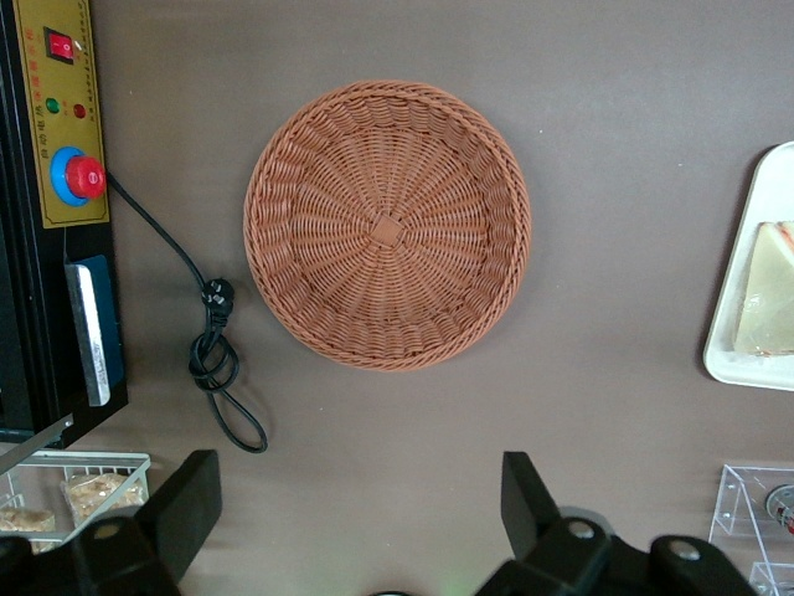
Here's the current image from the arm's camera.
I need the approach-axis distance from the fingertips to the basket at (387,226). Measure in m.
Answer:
Estimated 0.379 metres.
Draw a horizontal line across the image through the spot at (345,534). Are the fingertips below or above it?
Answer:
In the image, the fingertips are above the spot at (345,534).
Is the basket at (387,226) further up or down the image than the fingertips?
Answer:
The basket at (387,226) is further up in the image.
